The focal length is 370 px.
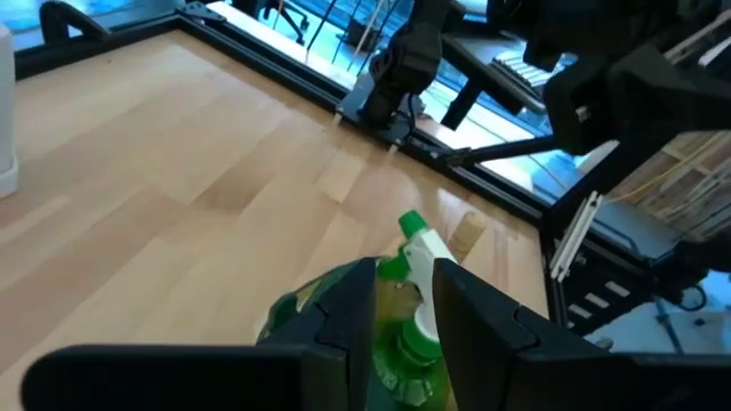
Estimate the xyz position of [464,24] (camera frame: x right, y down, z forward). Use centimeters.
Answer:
(27.9, -54.0, 107.6)

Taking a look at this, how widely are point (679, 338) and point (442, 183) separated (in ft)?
7.96

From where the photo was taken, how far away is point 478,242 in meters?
0.56

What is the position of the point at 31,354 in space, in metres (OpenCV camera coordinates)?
(-0.238, 0.103, 0.258)

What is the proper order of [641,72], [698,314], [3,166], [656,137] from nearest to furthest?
[641,72] → [656,137] → [3,166] → [698,314]

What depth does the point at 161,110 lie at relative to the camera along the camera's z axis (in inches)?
18.63

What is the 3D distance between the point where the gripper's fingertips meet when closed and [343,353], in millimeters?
56

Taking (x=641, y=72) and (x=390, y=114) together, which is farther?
(x=390, y=114)

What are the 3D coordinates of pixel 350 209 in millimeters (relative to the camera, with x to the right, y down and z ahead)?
(-25, 1, 493)

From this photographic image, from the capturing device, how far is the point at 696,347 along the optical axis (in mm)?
2160

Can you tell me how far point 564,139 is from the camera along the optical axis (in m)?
0.26

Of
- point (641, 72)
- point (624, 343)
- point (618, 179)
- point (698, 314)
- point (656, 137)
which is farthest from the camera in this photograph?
point (698, 314)

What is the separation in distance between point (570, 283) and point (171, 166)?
0.69 metres

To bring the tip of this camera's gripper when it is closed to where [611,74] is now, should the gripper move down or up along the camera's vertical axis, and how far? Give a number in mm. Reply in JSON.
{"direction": "up", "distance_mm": 100}

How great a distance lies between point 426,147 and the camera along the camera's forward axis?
25.21 inches

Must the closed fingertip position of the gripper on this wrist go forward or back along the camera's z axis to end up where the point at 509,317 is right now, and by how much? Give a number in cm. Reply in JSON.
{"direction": "back", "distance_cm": 4.1}

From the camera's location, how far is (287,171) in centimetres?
49.3

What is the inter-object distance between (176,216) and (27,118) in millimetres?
190

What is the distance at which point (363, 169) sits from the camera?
56.6 cm

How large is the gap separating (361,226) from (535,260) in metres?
0.30

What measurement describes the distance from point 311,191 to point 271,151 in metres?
0.08

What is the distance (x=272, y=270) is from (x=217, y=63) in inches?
15.51

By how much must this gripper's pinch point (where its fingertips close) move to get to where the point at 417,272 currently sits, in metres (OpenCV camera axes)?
(0.020, 0.020, 0.122)

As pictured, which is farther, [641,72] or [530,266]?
[530,266]

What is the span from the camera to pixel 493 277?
521 mm

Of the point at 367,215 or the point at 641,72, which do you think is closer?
the point at 641,72

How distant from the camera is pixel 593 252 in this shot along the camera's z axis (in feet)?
2.15
